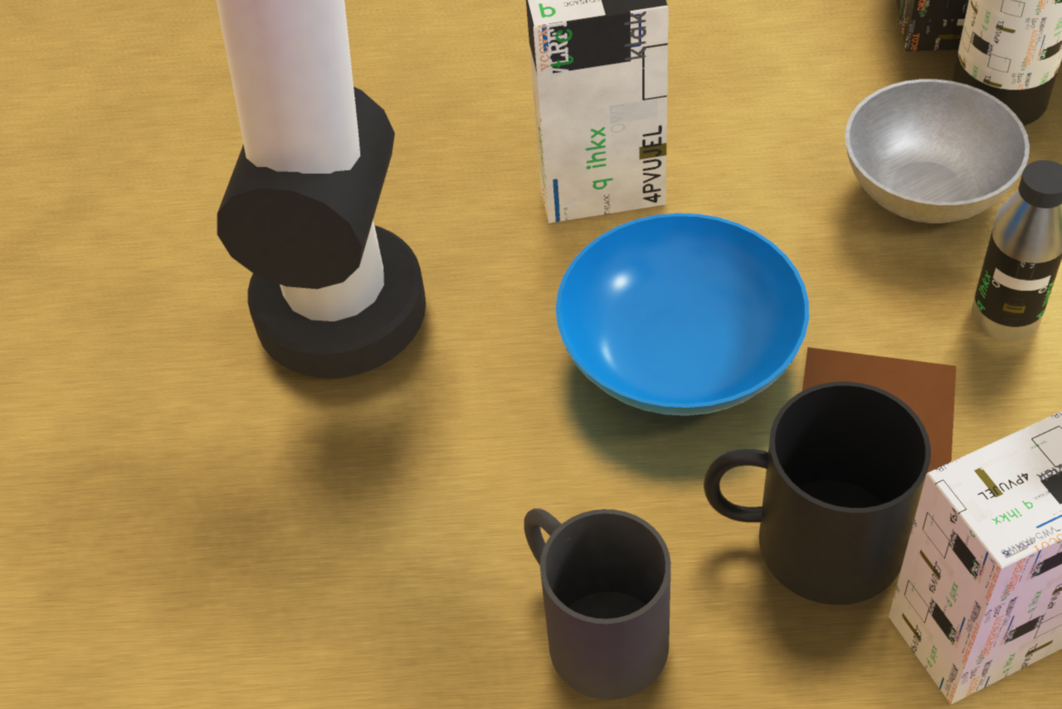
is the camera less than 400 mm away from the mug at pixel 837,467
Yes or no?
No.

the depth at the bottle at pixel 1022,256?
969 mm.

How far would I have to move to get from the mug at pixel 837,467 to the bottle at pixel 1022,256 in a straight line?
184 mm.

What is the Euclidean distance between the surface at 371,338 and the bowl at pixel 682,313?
222 mm.

